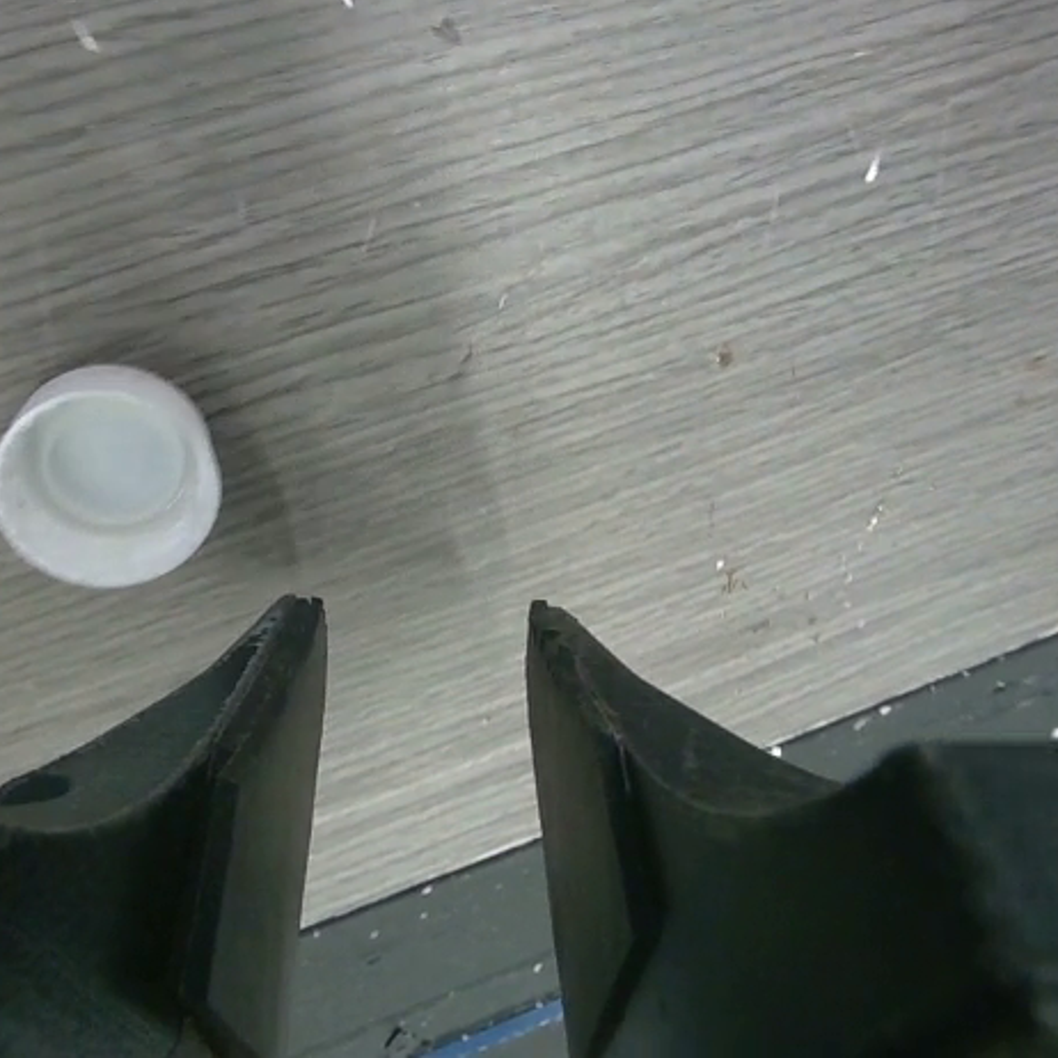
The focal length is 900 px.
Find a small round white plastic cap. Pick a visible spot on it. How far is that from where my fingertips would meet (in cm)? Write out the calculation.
Where the fingertips would meet: pixel (424, 623), depth ≈ 14.9 cm
Small round white plastic cap: pixel (104, 472), depth ≈ 14.0 cm
Forward = object depth − fingertip depth = 14.0 − 14.9 = -0.9 cm
Right of the fingertips ≈ -5.0 cm
Down from the fingertips ≈ -2.5 cm
Total distance = √(forward² + right² + down²) = √((-0.9)² + (-5.0)² + (-2.5)²) = 5.7 cm
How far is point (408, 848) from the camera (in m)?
0.196
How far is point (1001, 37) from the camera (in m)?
0.151
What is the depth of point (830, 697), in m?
0.213
